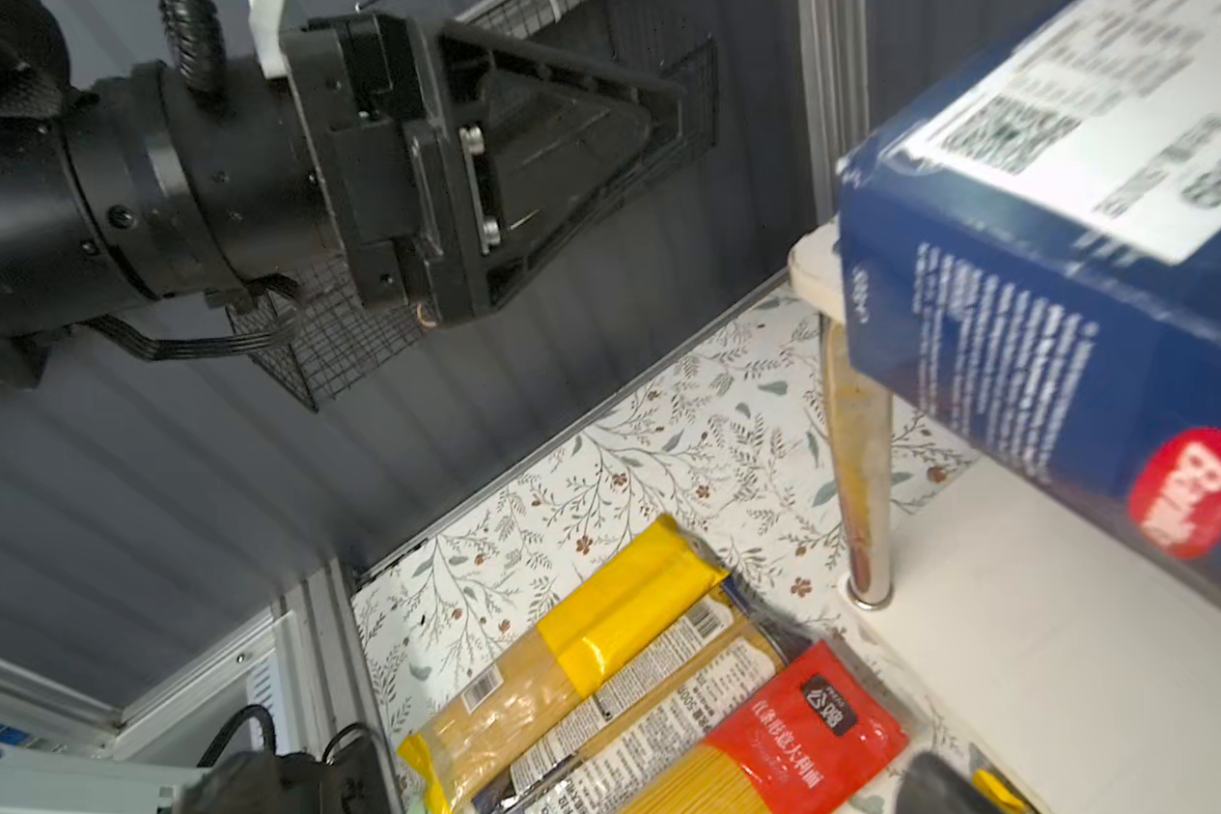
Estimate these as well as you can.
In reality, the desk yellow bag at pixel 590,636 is 73 millimetres wide.
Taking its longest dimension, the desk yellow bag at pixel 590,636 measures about 287 millimetres.
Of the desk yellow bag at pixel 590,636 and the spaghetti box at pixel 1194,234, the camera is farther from the desk yellow bag.
